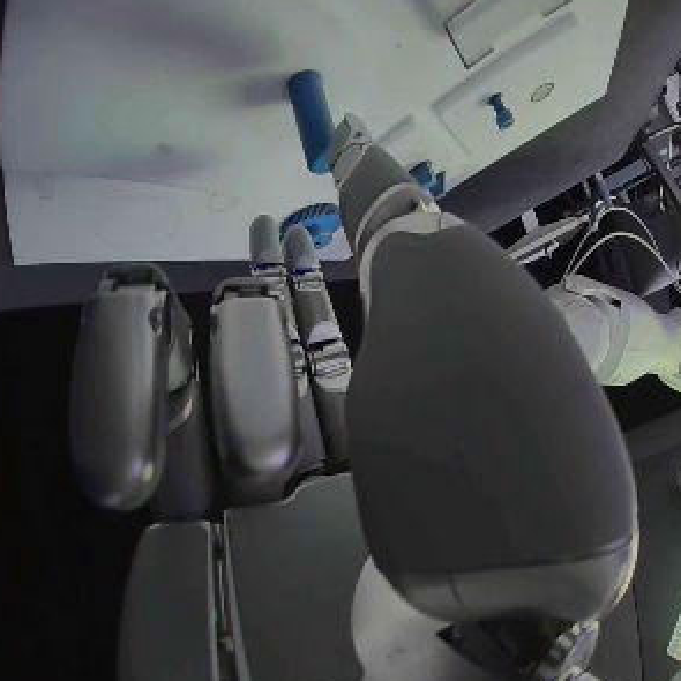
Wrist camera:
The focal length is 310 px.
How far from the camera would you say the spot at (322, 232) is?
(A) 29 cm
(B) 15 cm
(A)
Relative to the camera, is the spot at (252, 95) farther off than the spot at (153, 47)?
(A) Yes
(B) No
(A)
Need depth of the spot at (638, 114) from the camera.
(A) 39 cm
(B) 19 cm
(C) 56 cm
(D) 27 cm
(D)
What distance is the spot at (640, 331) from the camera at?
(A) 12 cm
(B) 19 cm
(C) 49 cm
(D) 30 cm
(D)
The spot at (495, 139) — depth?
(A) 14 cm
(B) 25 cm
(B)
